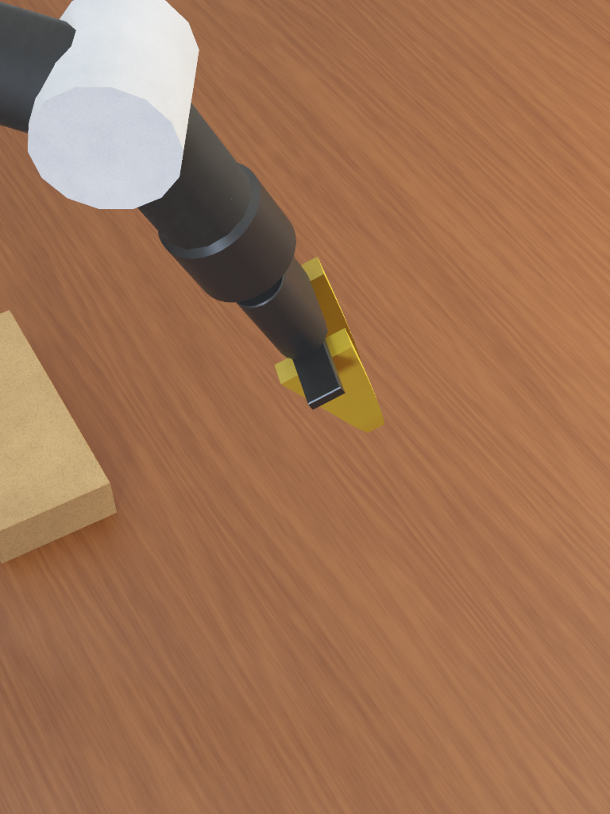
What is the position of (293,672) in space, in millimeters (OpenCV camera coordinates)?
(-8, 174, 903)

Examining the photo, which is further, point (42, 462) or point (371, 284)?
point (371, 284)

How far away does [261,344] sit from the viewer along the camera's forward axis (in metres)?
1.097

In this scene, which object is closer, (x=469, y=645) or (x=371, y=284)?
(x=469, y=645)

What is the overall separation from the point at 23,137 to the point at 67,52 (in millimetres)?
819

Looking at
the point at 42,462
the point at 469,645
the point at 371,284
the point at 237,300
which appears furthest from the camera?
the point at 371,284

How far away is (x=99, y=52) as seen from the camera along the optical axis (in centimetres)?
48.3

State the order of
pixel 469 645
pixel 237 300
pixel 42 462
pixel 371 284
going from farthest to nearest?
pixel 371 284 > pixel 42 462 > pixel 469 645 > pixel 237 300

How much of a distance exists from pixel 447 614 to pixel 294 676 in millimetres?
113

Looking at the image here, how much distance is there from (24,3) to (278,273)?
0.961 meters

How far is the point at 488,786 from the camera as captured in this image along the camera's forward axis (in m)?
0.847

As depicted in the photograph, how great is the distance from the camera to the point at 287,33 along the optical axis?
1374mm

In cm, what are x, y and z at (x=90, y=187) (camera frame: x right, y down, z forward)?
(-7.9, -8.0, 50.3)

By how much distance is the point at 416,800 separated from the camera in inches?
33.17

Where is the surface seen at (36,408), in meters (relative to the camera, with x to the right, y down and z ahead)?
(-0.197, 0.001, 1.012)

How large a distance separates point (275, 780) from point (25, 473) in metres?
0.283

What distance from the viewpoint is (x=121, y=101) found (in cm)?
47.3

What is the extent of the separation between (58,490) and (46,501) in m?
0.012

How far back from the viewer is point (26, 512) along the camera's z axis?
3.117ft

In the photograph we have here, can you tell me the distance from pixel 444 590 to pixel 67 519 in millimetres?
268

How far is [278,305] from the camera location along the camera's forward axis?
0.588 meters

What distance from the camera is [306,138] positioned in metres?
1.265

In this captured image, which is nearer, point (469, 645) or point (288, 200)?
point (469, 645)
